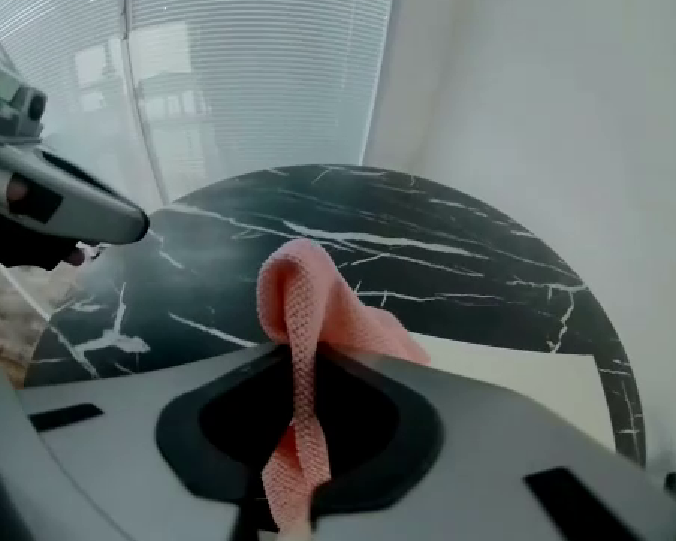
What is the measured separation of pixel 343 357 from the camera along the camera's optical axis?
95mm

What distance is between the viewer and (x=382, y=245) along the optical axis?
30.1cm

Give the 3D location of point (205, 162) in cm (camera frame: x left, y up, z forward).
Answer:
(64.0, 51.4, 89.5)

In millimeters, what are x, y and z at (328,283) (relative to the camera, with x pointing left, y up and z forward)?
(5, -6, 107)

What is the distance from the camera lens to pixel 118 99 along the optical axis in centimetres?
52.1

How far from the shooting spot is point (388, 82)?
2.623 ft

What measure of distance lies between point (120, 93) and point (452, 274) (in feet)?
4.309

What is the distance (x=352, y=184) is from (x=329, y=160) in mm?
753

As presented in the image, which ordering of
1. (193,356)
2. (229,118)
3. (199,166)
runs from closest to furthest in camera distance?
(193,356) < (229,118) < (199,166)

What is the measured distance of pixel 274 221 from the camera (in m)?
0.301

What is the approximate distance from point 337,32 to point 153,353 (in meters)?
1.135

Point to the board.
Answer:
(519, 372)

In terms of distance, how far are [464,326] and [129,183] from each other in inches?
55.66

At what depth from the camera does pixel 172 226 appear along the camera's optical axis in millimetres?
261

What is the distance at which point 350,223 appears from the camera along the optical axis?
0.324 m

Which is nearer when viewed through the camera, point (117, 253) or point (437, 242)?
point (117, 253)

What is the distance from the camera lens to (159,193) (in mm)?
918

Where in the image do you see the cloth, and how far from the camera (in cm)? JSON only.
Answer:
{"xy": [308, 299], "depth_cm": 9.9}

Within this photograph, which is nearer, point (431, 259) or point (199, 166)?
point (431, 259)
